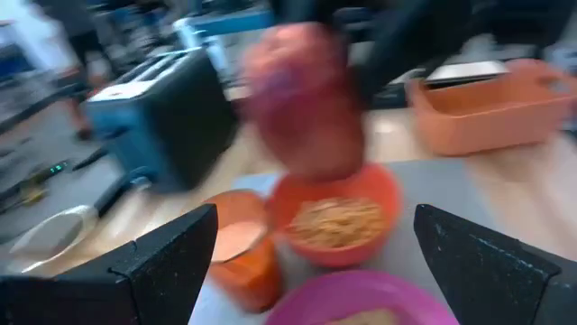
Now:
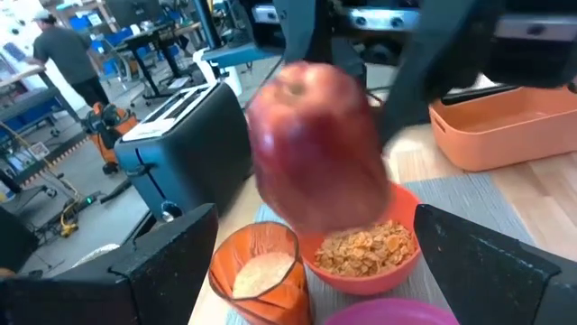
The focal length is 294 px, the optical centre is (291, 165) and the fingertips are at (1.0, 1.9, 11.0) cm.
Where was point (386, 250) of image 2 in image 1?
[358, 225]
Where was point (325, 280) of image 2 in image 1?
[296, 250]
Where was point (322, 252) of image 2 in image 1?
[295, 224]
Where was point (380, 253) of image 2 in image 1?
[351, 227]
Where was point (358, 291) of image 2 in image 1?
[328, 261]
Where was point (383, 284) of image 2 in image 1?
[353, 256]
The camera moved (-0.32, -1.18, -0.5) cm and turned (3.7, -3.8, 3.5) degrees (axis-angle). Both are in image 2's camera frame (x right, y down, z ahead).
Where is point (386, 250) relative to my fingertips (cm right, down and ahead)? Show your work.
Same point in image 1: (358, 225)
Lens distortion: small
Without the rotation = (358, 225) rotated by (-3.7, 3.8, -3.5) degrees = (384, 241)
Disparity in y = 241 - 250 = -9 px, too small to triangulate
Estimated depth: about 33.5 cm
Right of the camera = (x - centre x) * depth / focal length = (386 - 291) * 33.5 / 294 = 10.8 cm
Down from the camera = (y - centre y) * depth / focal length = (250 - 165) * 33.5 / 294 = 9.7 cm
From the fingertips = (right, down, depth) - fingertips = (10.8, 9.7, 33.5) - (1.0, 1.9, 11.0) = (9.8, 7.8, 22.5) cm
Between the fingers? no
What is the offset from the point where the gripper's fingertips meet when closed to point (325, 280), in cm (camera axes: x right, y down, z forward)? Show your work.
Same point in image 1: (296, 250)
Lens distortion: small
Without the rotation = (296, 250) rotated by (-3.7, 3.8, -3.5) degrees = (322, 270)
Disparity in y = 270 - 280 = -10 px
Pixels from centre = 270 - 165 = 105 px
Depth = (focal length * move down - pixels from centre * move ahead) / disparity = (294 * (-1.18) - 105 * (-0.5)) / (-10) = (-346.92 - (-52.5)) / (-10) = -294.42 / (-10) = 29.4 cm
Right of the camera = (x - centre x) * depth / focal length = (325 - 291) * 29.4 / 294 = 3.4 cm
Down from the camera = (y - centre y) * depth / focal length = (280 - 165) * 29.4 / 294 = 11.5 cm
From the fingertips = (right, down, depth) - fingertips = (3.4, 11.5, 29.4) - (1.0, 1.9, 11.0) = (2.4, 9.6, 18.4) cm
Between the fingers? no
